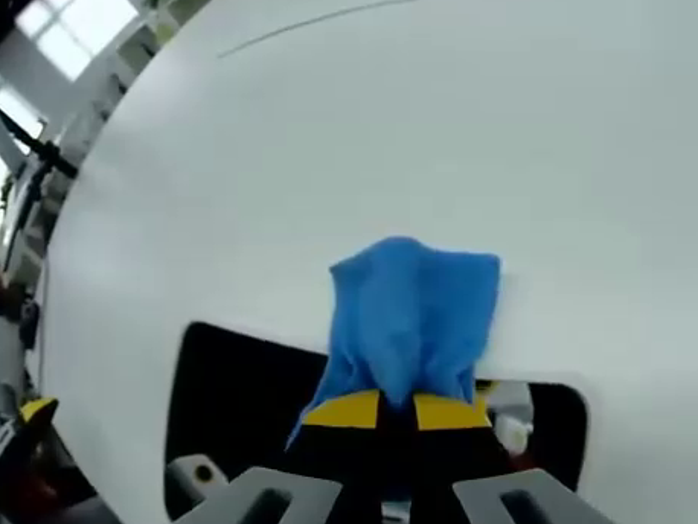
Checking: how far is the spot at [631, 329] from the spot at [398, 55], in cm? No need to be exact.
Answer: 26 centimeters
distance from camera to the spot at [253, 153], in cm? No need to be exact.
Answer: The spot at [253, 153] sits about 24 centimeters away.
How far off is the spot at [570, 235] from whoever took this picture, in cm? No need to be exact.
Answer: The camera is 13 centimeters from the spot at [570, 235].
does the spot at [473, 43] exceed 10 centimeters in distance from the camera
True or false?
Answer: True
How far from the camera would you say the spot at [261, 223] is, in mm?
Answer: 209 millimeters, roughly.
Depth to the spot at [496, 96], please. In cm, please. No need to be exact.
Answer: Maybe 18 centimeters.
